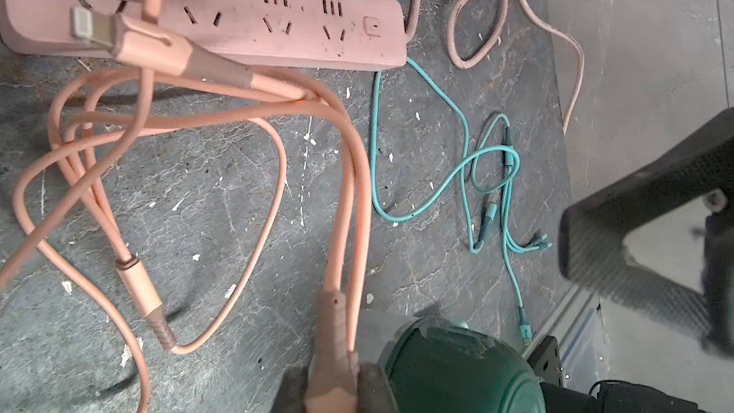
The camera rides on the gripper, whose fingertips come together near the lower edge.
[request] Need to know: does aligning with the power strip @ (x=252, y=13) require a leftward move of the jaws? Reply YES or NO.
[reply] YES
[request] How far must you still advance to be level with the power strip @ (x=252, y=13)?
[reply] 15.4 centimeters
